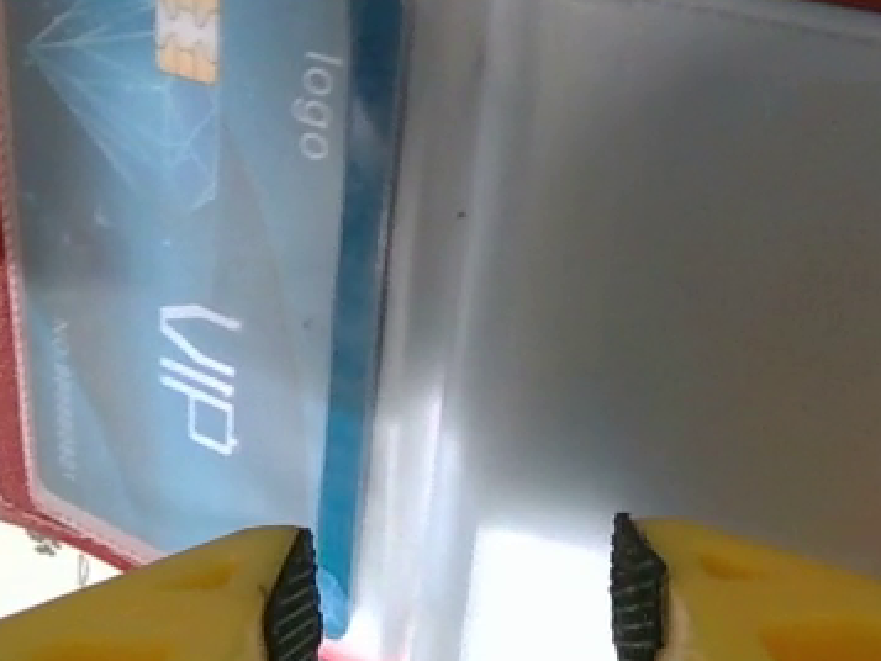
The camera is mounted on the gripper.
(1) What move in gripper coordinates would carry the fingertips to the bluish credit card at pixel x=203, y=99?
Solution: 1.1 inches left, 1.5 inches up and 1.2 inches forward
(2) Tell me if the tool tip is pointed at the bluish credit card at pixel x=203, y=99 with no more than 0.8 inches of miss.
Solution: no
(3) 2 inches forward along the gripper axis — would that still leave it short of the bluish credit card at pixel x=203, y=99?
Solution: no
